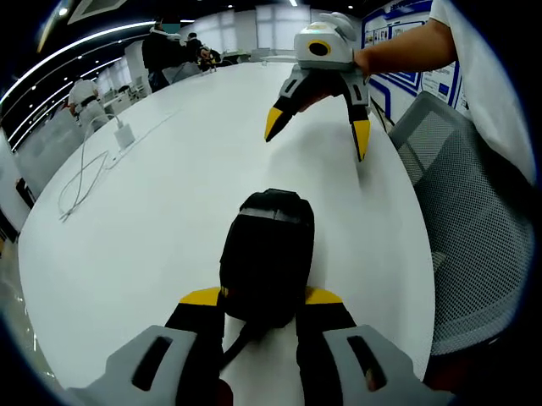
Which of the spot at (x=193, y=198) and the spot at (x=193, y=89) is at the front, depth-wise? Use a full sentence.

Weighing the spot at (x=193, y=198) against the spot at (x=193, y=89) for camera distance, the nearer is the spot at (x=193, y=198).

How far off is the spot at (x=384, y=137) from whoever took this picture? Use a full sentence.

The range from the camera to the spot at (x=384, y=137) is 309 mm.

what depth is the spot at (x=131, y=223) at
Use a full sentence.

From the look of it, the spot at (x=131, y=223) is 185 mm from the camera.

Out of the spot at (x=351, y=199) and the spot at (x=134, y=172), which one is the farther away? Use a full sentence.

Of the two, the spot at (x=351, y=199) and the spot at (x=134, y=172), the farther is the spot at (x=134, y=172).

